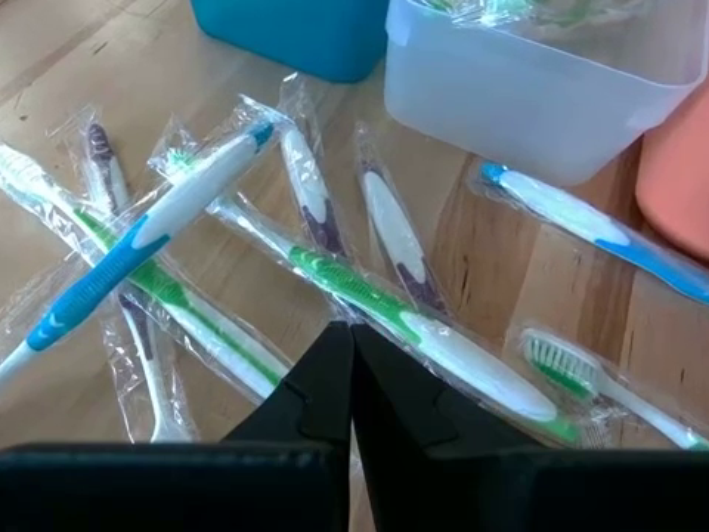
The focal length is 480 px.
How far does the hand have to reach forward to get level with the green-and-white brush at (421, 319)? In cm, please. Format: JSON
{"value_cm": 5.9}
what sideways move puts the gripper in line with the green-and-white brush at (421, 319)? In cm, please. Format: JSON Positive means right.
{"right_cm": 3.2}
